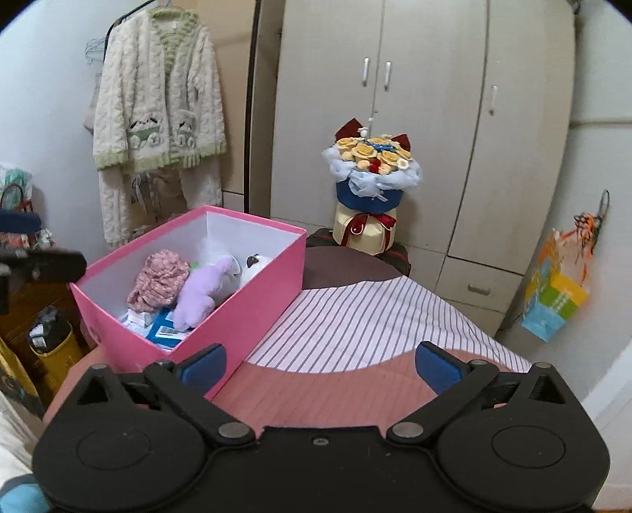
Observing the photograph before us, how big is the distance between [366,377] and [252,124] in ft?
3.732

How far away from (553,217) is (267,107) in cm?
125.6

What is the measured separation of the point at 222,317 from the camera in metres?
0.280

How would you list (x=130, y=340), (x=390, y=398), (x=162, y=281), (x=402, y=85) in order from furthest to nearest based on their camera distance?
(x=402, y=85) → (x=162, y=281) → (x=390, y=398) → (x=130, y=340)

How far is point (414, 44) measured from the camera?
68.6cm

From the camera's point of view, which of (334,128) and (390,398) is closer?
(390,398)

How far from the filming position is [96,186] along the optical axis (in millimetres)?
1195

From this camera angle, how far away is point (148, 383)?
75mm

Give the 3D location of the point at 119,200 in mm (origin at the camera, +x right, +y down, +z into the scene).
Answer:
(-730, -287, 870)

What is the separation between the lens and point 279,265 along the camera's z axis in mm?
378

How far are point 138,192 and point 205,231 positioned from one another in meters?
1.168

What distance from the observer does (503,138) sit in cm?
75.3

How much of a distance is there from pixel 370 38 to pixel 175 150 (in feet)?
2.632

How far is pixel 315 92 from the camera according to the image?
86.8 centimetres

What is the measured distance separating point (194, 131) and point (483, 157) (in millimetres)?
1076

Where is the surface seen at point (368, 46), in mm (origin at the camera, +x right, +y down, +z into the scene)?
(162, -762, 735)

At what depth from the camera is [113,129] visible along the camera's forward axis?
27.11 inches

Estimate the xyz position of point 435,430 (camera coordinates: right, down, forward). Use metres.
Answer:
(0.025, 0.033, 0.055)

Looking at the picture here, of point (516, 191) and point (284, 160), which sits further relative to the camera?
point (284, 160)

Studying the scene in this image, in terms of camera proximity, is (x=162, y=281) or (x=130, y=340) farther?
(x=162, y=281)

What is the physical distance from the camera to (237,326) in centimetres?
31.4

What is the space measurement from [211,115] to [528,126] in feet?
3.815

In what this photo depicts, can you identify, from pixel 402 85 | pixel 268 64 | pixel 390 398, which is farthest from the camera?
pixel 268 64
